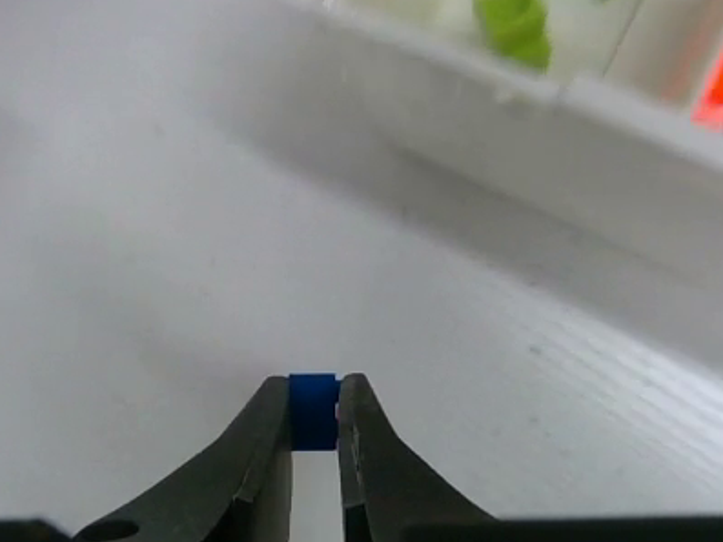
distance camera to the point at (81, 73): 27.2 centimeters
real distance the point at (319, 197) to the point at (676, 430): 13.4 centimeters
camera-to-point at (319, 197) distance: 24.7 centimeters
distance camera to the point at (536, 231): 23.2 centimeters
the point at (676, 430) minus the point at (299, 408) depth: 7.7 centimeters
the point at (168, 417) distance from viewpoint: 23.9 centimeters
